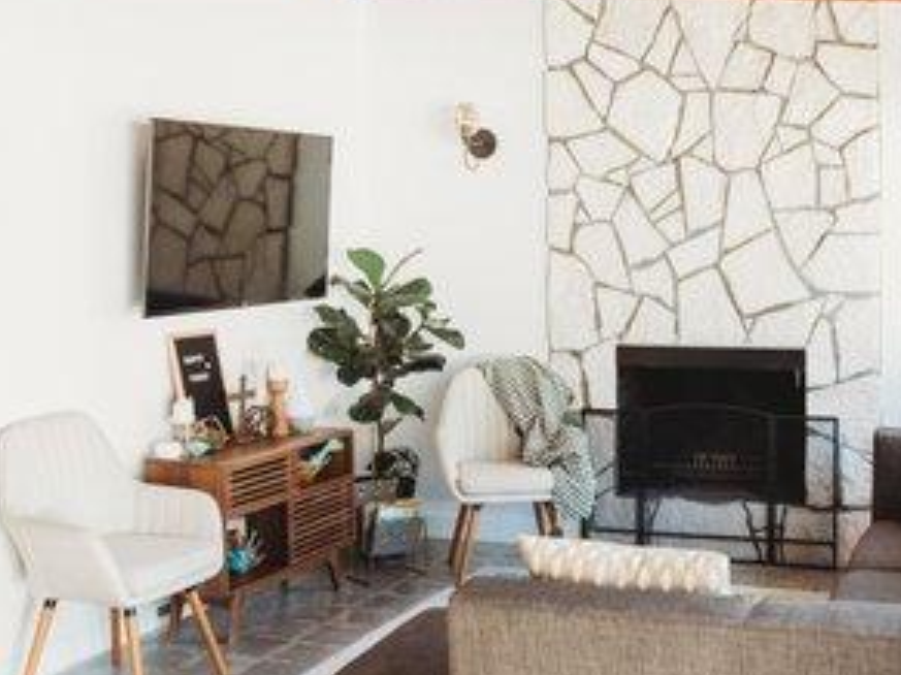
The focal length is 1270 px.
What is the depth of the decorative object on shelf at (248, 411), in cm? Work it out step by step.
Endpoints: (248, 373), (249, 441)
Actual size ≈ 28.3 cm
Apparent size = √((249 − 248)² + (441 − 373)²) = 68 px
Depth = focal length × actual size / apparent size = 1270 × 28.3 / 68 = 528.5 cm
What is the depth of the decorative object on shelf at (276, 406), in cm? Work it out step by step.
Endpoints: (275, 365), (278, 438)
Actual size ≈ 29.9 cm
Apparent size = √((278 − 275)² + (438 − 365)²) = 73 px
Depth = focal length × actual size / apparent size = 1270 × 29.9 / 73 = 520.2 cm
